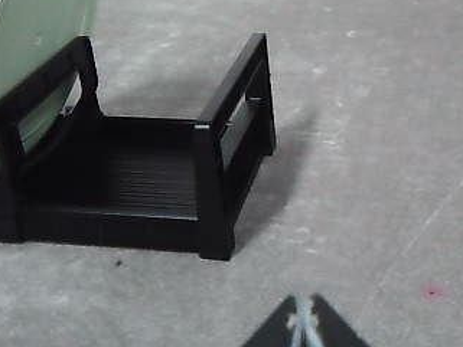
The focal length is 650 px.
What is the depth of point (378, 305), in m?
0.300
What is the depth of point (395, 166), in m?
0.399
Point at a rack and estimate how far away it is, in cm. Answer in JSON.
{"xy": [137, 182], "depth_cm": 39.0}
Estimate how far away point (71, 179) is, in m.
0.393
